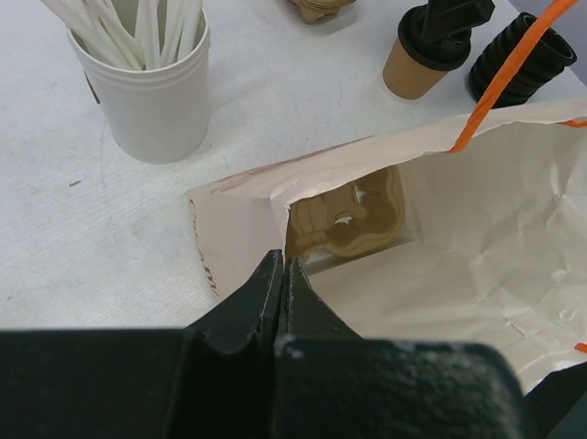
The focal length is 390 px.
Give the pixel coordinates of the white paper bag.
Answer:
(499, 243)

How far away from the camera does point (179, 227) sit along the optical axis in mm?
412

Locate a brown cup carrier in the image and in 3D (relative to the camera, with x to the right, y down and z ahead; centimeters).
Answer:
(350, 218), at (5.8, -0.1, 40.0)

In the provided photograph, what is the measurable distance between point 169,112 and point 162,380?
351 millimetres

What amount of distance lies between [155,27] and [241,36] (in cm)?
20.8

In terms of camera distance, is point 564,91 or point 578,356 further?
point 564,91

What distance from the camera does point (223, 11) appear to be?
513 millimetres

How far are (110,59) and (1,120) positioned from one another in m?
0.18

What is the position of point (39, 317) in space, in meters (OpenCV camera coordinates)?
(-0.234, 0.090, 0.360)

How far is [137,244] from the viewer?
39.8 centimetres

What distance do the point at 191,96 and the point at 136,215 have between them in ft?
0.46

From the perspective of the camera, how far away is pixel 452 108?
1.765ft

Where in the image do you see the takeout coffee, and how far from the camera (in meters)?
(411, 70), 0.460 meters

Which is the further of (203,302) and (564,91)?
(564,91)

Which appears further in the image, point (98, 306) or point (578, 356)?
point (98, 306)

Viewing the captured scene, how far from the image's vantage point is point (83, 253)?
1.263 ft

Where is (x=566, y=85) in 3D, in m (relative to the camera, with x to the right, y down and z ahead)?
(0.426, -0.210, 0.598)

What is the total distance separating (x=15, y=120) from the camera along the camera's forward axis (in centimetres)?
41.4

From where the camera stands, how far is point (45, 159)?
0.41 metres

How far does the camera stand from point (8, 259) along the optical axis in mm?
370
